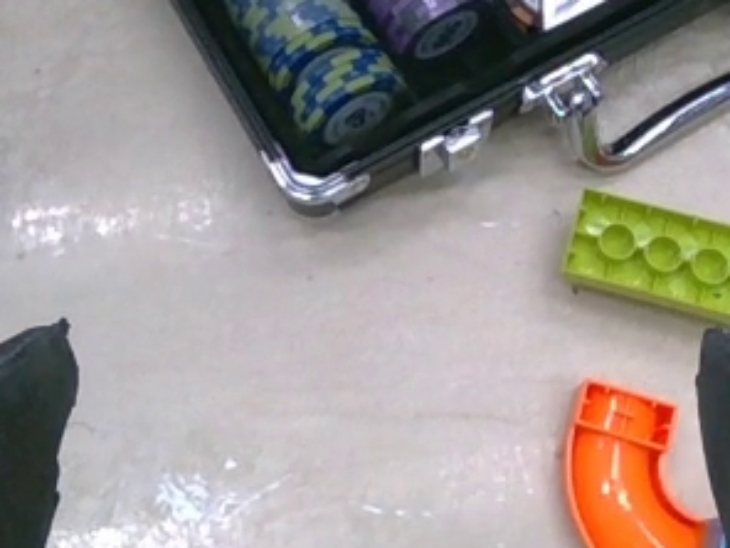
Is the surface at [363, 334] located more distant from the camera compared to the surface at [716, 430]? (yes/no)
yes
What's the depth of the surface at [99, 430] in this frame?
36.3 cm
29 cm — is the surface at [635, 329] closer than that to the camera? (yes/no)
no
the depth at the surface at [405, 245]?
37.9 cm
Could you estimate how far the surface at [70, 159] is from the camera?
39.0 cm
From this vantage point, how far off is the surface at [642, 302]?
37.3 cm
